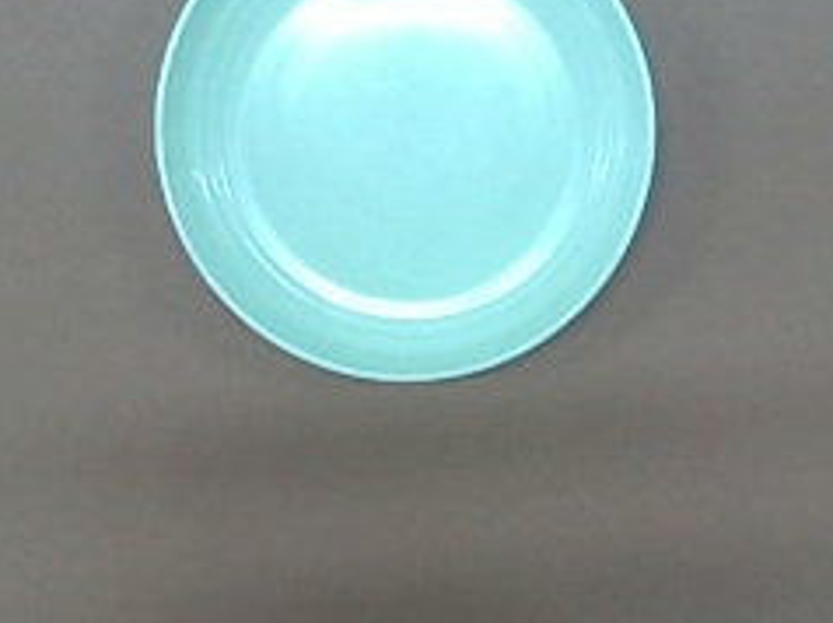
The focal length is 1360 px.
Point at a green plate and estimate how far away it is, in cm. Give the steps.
Location: (400, 96)
Edge pixels: (159, 129), (652, 129)
Apparent span = 652 - 159 = 493 px
Physical span ~ 19.5 cm
Distance = focal length * physical span / apparent span = 1360 * 19.5 / 493 = 53.8 cm
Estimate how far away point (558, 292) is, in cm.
55.1
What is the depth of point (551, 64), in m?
0.545
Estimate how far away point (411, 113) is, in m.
0.553
